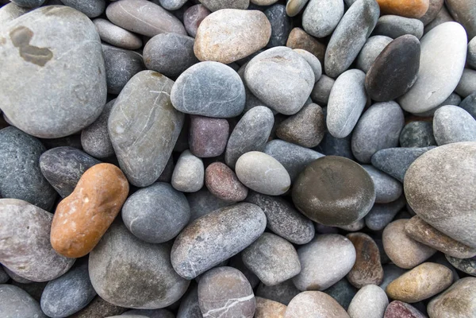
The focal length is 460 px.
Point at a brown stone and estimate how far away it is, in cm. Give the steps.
Position in the image: (88, 211)
Edges: (59, 253), (117, 168)
Apparent size = sqrt((117 - 59)^2 + (253 - 168)^2) = 103 px
True size ≈ 7.7 cm
Depth = focal length * true size / apparent size = 460 * 7.7 / 103 = 34.4 cm
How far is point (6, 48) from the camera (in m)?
0.34
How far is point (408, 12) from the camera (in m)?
0.41
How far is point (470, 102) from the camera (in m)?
0.40
